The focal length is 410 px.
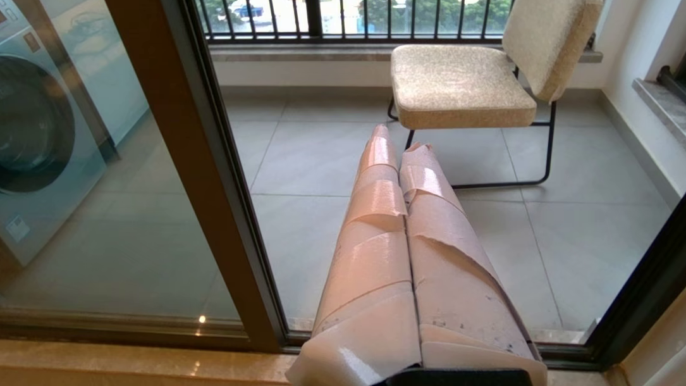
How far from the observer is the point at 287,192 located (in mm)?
1876

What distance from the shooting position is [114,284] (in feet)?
3.564

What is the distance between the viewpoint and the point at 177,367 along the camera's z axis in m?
1.210

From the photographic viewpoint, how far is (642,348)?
0.932 metres

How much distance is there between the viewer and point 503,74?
1716 mm

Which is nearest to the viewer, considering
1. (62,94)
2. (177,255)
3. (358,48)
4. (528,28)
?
(62,94)

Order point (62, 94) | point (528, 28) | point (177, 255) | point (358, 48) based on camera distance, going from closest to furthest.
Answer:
point (62, 94), point (177, 255), point (528, 28), point (358, 48)

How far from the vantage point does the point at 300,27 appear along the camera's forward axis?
7.684ft

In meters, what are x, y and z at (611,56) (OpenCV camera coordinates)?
(1.362, -0.694, 1.991)

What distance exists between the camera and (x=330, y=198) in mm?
1825

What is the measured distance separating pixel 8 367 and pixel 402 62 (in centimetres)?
180.3

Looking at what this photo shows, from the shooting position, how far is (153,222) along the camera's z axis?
89.3cm

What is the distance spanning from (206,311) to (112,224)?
0.369 metres

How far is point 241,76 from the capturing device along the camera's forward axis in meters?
2.437

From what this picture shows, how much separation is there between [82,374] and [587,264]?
5.544 feet

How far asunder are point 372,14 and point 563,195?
1.364 m

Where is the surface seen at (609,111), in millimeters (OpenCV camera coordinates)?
(1406, -432, 2080)

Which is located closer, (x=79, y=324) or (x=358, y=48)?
(x=79, y=324)

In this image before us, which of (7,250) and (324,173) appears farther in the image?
(324,173)

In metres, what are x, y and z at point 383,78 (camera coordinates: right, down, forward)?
(0.234, -0.654, 2.343)

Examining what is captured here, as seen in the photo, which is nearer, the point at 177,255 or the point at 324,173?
the point at 177,255

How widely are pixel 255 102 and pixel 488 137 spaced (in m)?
1.342

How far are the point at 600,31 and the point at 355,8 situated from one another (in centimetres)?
125.1
